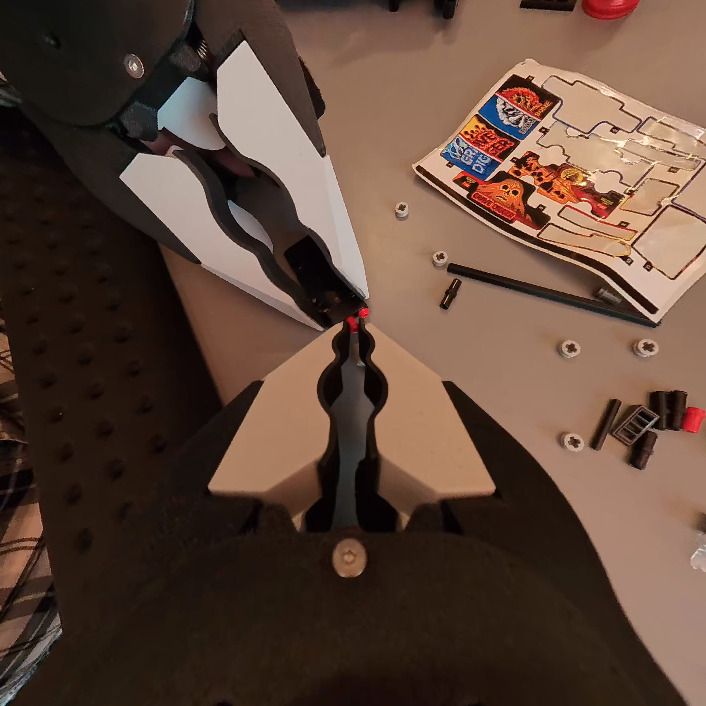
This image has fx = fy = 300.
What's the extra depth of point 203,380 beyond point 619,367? Around 2.8 centimeters deeper.
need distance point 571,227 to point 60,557 Approximately 29.1 centimeters.
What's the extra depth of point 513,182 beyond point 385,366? I'd say 6.2 centimeters.
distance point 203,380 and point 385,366 About 11.0 centimeters.
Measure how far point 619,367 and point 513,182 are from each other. I get 11.0 centimeters.
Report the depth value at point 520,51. 18.4 centimeters.
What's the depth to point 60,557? I'd estimate 13.6 centimeters.
